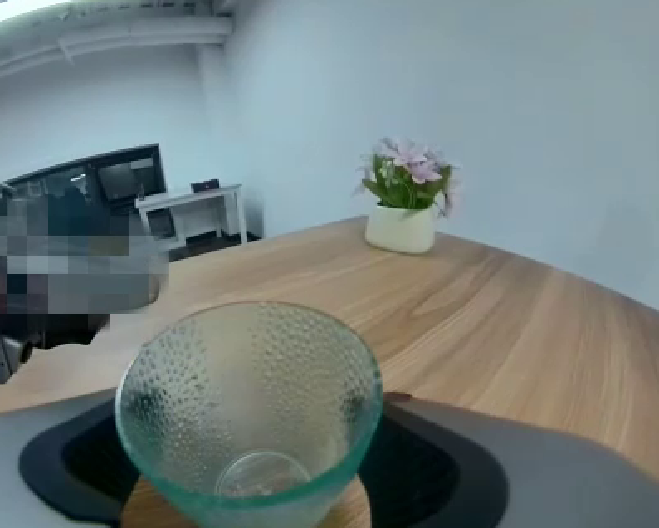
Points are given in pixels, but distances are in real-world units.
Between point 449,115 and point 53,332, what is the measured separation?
4.071 ft

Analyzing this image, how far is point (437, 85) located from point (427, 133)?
20.0 cm

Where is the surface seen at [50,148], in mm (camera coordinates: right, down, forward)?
(-2907, -1361, 1486)

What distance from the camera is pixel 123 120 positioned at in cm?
193.9

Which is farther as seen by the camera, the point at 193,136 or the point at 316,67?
the point at 193,136

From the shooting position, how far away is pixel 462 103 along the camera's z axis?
86.6 cm

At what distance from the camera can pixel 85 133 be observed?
1708 mm

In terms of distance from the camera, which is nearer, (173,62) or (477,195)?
(477,195)

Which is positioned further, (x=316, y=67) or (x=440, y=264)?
(x=316, y=67)

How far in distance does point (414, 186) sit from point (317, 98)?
4.477ft

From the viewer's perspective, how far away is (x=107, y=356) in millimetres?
180

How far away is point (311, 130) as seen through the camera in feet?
5.104

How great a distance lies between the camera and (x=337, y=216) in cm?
163.6

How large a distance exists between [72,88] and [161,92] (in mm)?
1050

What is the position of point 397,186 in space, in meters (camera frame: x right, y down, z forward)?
(0.112, -0.122, 0.405)

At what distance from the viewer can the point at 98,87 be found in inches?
63.85

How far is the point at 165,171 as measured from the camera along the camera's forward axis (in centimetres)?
244.3
